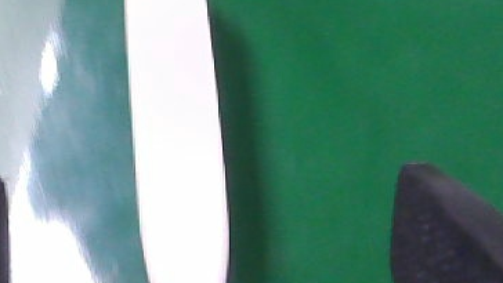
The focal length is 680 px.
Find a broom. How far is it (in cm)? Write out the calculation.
Position in the image: (177, 153)
Edges: (135, 183), (225, 176)
Size in pixels = √((225 - 135)² + (183 - 176)²) = 90 px
Physical size ≈ 3.8 cm
Distance from the camera = focal length · physical size / size in pixels = 680 · 3.8 / 90 = 28.7 cm
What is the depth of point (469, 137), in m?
0.336
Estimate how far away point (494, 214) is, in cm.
9.7
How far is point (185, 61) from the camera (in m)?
0.303
